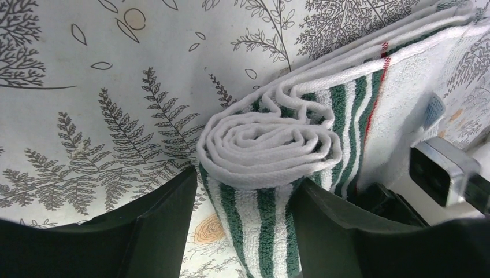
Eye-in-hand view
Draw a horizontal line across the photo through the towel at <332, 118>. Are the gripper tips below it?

Yes

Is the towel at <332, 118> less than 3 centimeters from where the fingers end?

No

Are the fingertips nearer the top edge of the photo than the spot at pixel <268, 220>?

Yes

